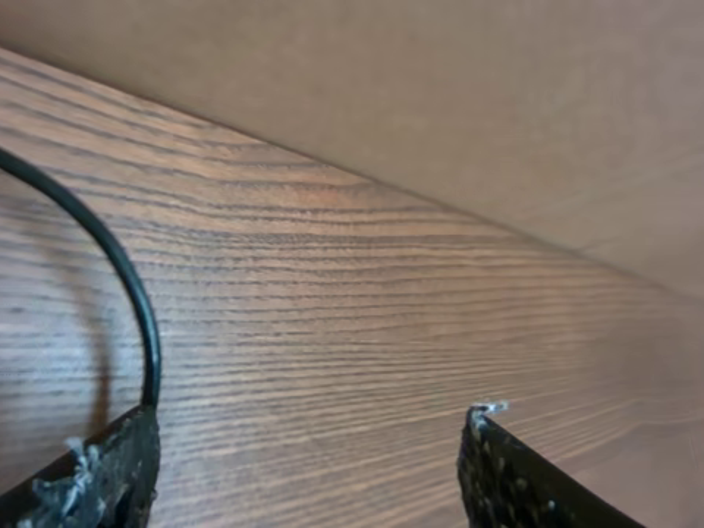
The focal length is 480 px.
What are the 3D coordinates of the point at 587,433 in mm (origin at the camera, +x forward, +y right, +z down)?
(381, 181, 131)

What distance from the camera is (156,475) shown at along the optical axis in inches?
3.59

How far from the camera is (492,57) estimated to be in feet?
0.56

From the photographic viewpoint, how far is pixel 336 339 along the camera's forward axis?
21.1 centimetres

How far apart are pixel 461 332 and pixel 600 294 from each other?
251mm

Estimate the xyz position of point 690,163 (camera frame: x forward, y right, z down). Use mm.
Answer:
(277, 186, -56)

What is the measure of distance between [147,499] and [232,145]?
14.1cm

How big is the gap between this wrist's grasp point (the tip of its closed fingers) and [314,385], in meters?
0.10

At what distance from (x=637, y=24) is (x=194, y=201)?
0.532 feet

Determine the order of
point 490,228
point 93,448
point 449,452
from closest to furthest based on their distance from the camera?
point 93,448
point 449,452
point 490,228

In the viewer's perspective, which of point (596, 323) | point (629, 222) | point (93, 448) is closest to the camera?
point (93, 448)

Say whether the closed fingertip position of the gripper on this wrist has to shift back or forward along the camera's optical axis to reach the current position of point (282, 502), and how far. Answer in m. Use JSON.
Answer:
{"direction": "forward", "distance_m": 0.079}

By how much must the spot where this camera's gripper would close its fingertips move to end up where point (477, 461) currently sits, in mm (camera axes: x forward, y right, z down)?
(-8, 31, 2)

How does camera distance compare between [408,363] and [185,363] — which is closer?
[185,363]

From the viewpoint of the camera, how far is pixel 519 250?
36.3cm

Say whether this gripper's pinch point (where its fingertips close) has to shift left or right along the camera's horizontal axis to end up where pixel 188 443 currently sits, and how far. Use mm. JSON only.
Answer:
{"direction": "left", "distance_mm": 46}

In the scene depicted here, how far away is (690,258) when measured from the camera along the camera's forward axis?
51.6cm

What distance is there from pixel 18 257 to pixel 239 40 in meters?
0.10

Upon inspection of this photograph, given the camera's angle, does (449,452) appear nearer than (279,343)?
No

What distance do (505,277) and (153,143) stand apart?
9.87 inches

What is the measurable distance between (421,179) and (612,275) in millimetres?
334

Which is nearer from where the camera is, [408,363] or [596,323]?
[408,363]

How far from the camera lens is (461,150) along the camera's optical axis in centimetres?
23.7

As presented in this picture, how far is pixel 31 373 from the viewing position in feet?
0.41

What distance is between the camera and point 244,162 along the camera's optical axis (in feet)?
0.64

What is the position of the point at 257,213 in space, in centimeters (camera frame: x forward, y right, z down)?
(19.4, -3.9, -2.1)

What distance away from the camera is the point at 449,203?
30.0cm
